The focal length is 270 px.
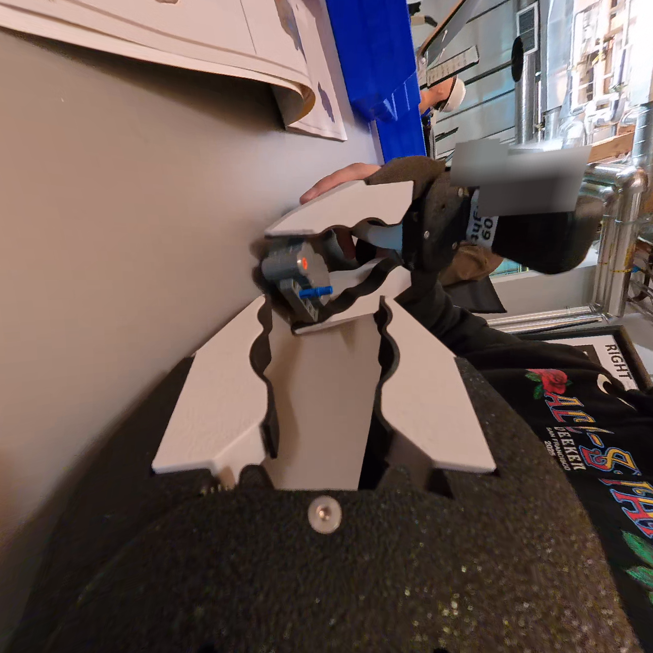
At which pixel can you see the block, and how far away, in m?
(290, 268), 0.147 m

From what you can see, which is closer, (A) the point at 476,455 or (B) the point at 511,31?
(A) the point at 476,455

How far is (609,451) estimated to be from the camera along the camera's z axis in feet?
0.914

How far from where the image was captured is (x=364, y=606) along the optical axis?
0.040 meters

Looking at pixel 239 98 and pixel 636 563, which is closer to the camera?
pixel 239 98

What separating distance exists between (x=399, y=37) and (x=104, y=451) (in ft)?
1.784

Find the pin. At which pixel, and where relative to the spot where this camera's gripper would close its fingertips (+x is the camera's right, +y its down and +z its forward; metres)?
(315, 291), offset (-0.006, -0.005, 0.003)

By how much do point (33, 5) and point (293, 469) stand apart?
8.24 inches

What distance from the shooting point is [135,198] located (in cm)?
10.3

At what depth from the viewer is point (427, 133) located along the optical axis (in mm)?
2460

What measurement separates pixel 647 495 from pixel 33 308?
1.422ft

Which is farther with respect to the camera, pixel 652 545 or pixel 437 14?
pixel 437 14

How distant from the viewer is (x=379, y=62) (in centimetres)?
39.4

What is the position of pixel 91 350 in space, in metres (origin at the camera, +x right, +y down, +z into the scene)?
(-0.072, 0.007, 0.084)

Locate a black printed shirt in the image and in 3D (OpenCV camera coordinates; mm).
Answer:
[583,459], at (259, 134, 277)

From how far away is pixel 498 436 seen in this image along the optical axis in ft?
0.223

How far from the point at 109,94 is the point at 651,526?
44.8 cm

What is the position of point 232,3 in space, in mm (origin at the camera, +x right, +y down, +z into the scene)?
(-43, -149, 126)

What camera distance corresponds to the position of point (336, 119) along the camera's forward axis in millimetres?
341

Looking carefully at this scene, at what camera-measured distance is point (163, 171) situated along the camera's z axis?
0.115 metres
